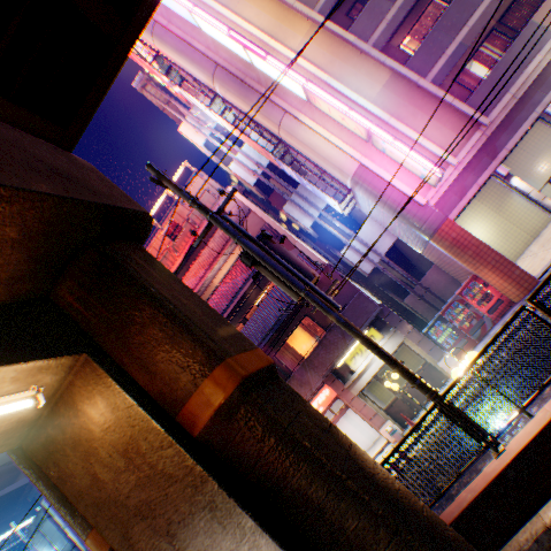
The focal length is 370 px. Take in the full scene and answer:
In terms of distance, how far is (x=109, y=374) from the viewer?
4.35 metres

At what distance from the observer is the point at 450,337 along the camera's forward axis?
647 inches

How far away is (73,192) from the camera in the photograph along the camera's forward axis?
4377mm

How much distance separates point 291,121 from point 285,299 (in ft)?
27.9

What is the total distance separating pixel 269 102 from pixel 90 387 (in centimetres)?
1725

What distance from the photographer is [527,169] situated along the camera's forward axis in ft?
70.5

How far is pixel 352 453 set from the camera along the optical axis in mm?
4592

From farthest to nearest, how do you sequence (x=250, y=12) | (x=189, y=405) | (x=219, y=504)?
(x=250, y=12) > (x=189, y=405) > (x=219, y=504)

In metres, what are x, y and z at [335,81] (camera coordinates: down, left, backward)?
(-8.70, -2.76, -17.37)

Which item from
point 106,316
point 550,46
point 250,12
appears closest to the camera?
point 106,316

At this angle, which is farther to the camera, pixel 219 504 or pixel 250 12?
pixel 250 12

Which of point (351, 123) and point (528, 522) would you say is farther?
point (351, 123)

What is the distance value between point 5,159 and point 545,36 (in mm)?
19381

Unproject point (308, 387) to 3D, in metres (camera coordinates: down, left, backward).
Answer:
(5.04, -1.51, -16.04)

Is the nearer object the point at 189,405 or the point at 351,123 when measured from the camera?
the point at 189,405

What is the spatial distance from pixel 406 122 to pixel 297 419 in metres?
15.8

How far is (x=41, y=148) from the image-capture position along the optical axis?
5.21 m

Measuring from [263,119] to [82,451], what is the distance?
1774 centimetres

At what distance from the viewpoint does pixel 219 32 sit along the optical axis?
18.0 metres

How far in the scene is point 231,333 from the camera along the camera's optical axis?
5335mm

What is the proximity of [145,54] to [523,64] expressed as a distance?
23317 millimetres

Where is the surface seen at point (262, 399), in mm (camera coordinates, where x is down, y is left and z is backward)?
(1520, 149, -4363)

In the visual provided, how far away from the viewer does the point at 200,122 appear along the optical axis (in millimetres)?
25032
